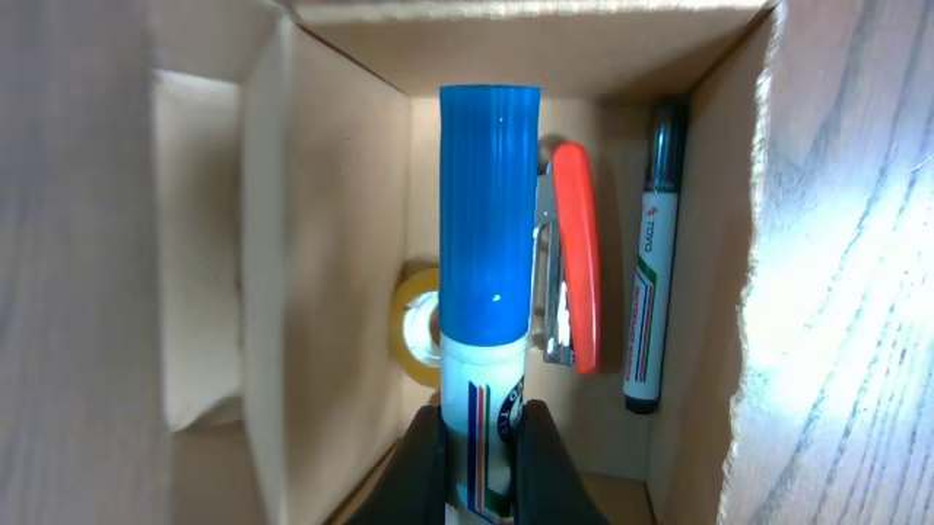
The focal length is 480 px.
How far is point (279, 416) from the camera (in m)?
0.167
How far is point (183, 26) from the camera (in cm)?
26.5
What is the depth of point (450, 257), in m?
0.078
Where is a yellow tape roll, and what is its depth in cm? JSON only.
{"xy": [413, 315], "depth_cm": 23.1}
